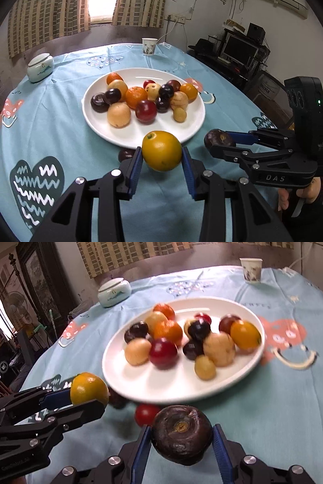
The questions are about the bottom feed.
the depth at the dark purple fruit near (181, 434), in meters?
0.11
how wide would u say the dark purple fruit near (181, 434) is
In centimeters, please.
4
